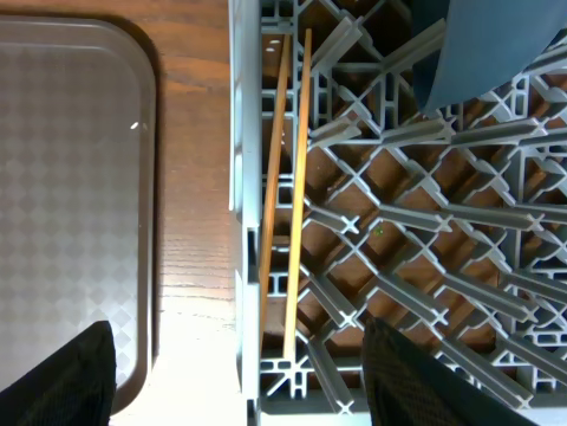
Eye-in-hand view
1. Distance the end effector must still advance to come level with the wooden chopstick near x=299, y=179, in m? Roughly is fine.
0.19 metres
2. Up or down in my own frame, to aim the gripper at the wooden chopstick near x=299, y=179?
down
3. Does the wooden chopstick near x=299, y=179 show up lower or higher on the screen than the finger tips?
higher
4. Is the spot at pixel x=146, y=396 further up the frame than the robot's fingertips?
no
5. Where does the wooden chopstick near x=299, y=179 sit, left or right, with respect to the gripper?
right
